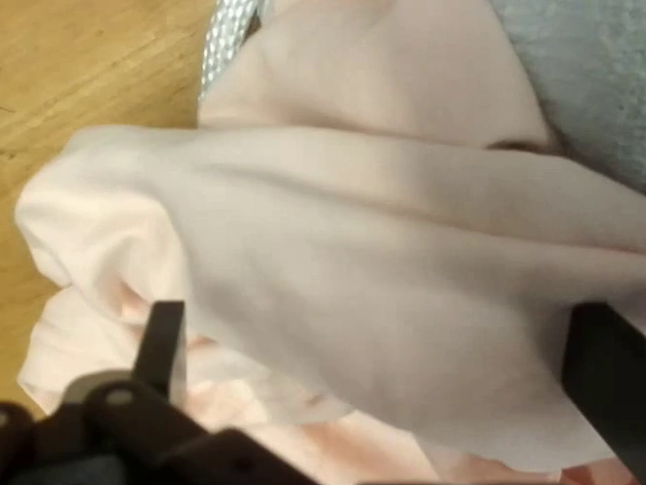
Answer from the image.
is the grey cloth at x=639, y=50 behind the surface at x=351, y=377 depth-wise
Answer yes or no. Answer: No
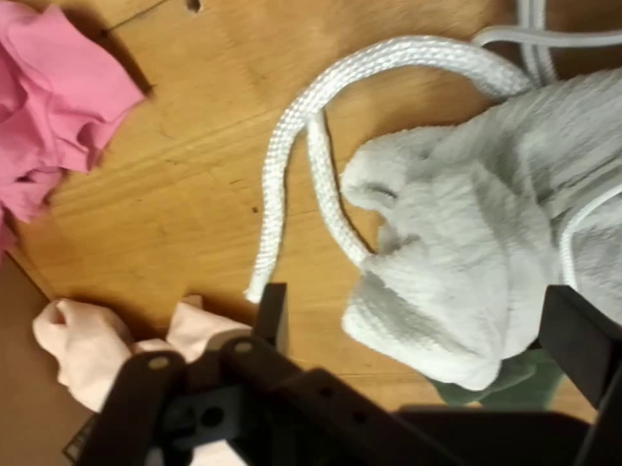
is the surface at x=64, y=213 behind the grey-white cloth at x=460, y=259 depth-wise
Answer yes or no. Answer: Yes
